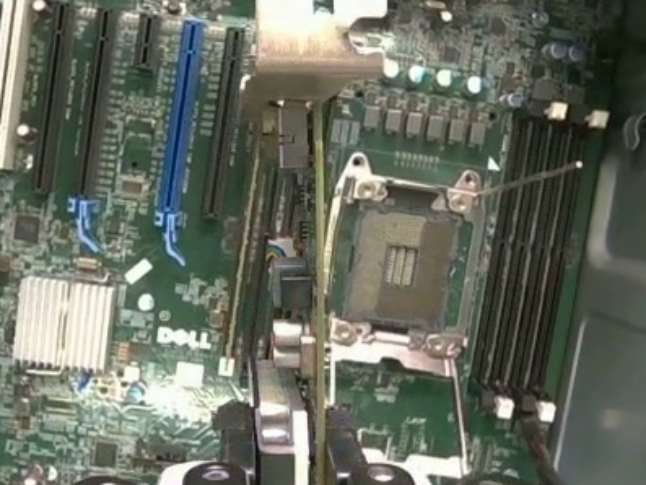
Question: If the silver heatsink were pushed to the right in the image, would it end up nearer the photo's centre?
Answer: Yes

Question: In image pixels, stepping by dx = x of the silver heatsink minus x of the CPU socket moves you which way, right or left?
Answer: Left

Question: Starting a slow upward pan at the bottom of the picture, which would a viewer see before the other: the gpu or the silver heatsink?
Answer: The silver heatsink

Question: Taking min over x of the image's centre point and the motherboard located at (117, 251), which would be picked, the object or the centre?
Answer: The object

